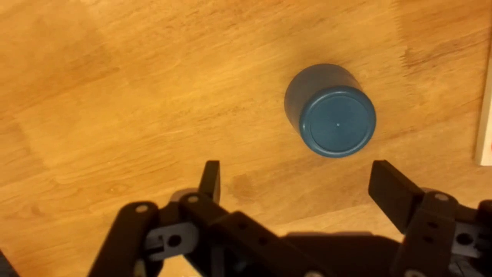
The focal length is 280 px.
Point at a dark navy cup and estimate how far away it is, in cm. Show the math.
Position in the image: (330, 112)
Endpoints: (299, 132), (361, 88)
Size in pixels = √((361 − 299)² + (132 − 88)²) = 76 px
True size ≈ 5.5 cm
Distance = focal length × true size ÷ size in pixels = 280 × 5.5 ÷ 76 = 20.3 cm
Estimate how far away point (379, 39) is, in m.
0.263
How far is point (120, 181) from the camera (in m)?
0.346
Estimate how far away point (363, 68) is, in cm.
27.3
